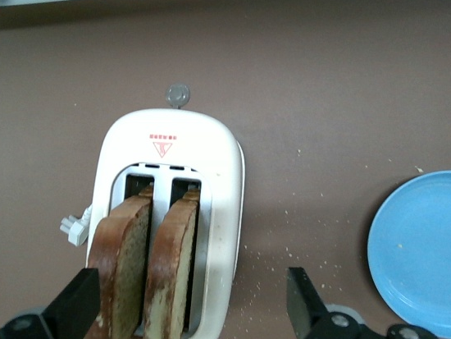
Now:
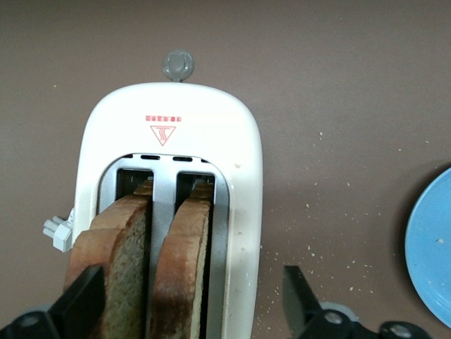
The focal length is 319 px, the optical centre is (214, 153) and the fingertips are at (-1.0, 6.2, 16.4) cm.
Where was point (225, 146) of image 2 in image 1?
[210, 159]
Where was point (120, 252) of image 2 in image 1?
[130, 235]
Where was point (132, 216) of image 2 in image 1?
[139, 210]
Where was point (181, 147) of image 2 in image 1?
[176, 158]
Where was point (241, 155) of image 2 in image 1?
[222, 166]
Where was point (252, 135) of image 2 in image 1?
[231, 151]
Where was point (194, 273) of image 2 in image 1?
[179, 248]
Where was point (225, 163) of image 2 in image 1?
[208, 172]
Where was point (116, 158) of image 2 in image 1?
[126, 166]
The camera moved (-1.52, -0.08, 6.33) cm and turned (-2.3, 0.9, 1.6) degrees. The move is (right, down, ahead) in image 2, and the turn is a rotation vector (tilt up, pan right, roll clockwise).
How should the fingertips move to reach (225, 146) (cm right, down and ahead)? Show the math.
Match in image 1: (210, 159)
Lens distortion: small
With the camera's turn undone = (210, 159) rotated by (2.3, -0.9, -1.6) degrees = (205, 146)
Shift in x = 205 - 225 = -20 px
Pixels from centre = 205 - 214 = -9 px
Depth = (focal length · move right - pixels from centre · move ahead) / shift = (319 · (-1.52) - (-9) · 6.33) / (-20) = (-484.88 - (-56.97)) / (-20) = -427.91 / (-20) = 21.4 cm
Right of the camera = (x - centre x) · depth / focal length = (225 - 214) · 21.4 / 319 = 0.7 cm
Down from the camera = (y - centre y) · depth / focal length = (146 - 153) · 21.4 / 319 = -0.5 cm
From the fingertips = (right, down, depth) - fingertips = (0.7, -0.5, 21.4) - (-1.0, 6.2, 16.4) = (1.7, -6.7, 5.0) cm
Between the fingers? no
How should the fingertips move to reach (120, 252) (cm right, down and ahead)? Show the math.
Match in image 1: (130, 235)
Lens distortion: small
With the camera's turn undone = (130, 235) rotated by (2.3, -0.9, -1.6) degrees = (128, 224)
Shift in y = 224 - 252 = -28 px
Pixels from centre = 224 - 153 = 71 px
Depth = (focal length · move down - pixels from centre · move ahead) / shift = (319 · (-0.08) - 71 · 6.33) / (-28) = (-25.52 - 449.43) / (-28) = -474.95 / (-28) = 17.0 cm
Right of the camera = (x - centre x) · depth / focal length = (120 - 214) · 17.0 / 319 = -5.0 cm
Down from the camera = (y - centre y) · depth / focal length = (252 - 153) · 17.0 / 319 = 5.3 cm
From the fingertips = (right, down, depth) - fingertips = (-5.0, 5.3, 17.0) - (-1.0, 6.2, 16.4) = (-4.0, -0.9, 0.6) cm
Between the fingers? maybe
